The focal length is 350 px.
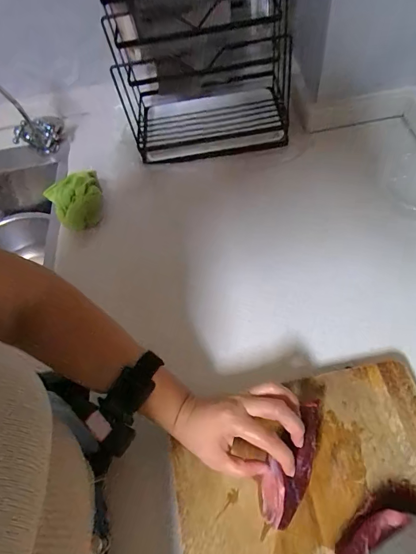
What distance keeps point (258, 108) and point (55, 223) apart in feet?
1.662

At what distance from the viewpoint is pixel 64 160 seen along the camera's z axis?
2.503ft

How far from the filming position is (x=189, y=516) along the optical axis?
1.169 ft

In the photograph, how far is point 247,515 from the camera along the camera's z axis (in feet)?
1.152

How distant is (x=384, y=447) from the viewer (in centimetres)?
36.1

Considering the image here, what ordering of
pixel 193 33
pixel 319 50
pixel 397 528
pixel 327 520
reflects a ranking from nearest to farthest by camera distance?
pixel 397 528
pixel 327 520
pixel 193 33
pixel 319 50

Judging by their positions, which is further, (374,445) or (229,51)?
(229,51)

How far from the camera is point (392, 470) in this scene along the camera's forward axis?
1.150ft

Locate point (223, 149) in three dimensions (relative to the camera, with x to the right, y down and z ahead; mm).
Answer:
(30, -240, 655)

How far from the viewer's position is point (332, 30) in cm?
80.8

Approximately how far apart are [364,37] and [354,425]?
0.810m

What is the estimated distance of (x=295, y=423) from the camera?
31.8 centimetres

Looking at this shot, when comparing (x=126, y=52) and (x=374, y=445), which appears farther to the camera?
(x=126, y=52)

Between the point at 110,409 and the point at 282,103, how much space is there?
0.641m

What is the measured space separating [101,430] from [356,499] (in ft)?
0.880

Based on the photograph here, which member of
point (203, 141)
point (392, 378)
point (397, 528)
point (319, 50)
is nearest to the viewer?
point (397, 528)

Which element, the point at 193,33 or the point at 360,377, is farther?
the point at 193,33

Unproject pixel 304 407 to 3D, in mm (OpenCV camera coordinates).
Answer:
(100, 134, 354)

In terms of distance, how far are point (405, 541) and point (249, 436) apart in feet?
0.502

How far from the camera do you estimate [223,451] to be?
334 mm

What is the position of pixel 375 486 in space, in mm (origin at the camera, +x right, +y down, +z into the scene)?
(170, 213, 348)

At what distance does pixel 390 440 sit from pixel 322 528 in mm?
112

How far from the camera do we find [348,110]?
663mm
